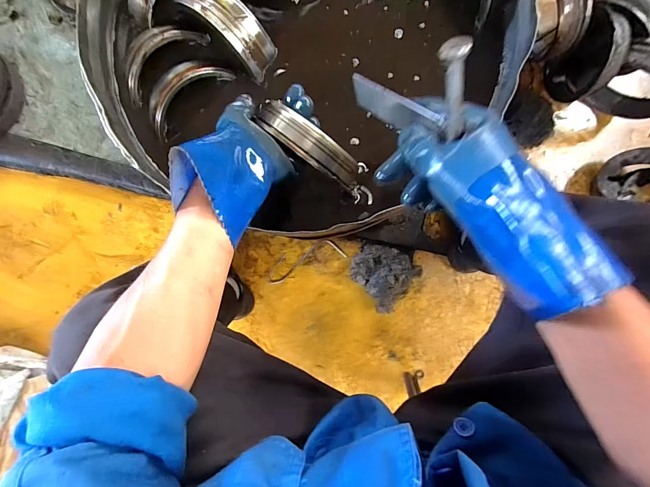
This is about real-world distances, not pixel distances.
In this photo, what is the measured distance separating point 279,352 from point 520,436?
0.578 meters

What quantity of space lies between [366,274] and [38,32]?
3.314 ft

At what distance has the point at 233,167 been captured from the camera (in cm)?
33.5

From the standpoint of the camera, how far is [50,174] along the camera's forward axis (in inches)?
31.79

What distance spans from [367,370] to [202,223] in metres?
0.660

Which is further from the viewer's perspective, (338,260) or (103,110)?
(338,260)

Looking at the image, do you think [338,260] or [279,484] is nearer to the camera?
[279,484]

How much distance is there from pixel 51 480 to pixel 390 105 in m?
0.381

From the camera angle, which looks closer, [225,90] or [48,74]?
[225,90]

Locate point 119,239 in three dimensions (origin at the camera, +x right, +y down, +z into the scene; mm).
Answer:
(-536, -11, 831)

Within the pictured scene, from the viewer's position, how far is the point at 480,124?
0.263m

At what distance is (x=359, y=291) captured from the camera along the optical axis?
0.846 metres

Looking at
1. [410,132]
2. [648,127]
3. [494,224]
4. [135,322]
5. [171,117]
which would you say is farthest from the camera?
[648,127]

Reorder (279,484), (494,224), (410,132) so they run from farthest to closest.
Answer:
(410,132) → (494,224) → (279,484)

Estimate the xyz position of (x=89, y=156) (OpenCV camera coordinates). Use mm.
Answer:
(-581, -215, 781)

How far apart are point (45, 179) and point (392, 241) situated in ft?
2.954

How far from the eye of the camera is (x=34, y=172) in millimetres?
802

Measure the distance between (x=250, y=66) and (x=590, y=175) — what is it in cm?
83.5

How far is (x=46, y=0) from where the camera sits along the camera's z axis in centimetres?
77.6

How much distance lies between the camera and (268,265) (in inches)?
32.98

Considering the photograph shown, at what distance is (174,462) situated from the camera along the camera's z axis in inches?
10.16

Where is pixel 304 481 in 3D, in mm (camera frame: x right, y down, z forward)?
(-14, 153, 216)

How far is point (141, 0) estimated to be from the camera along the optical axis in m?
0.440
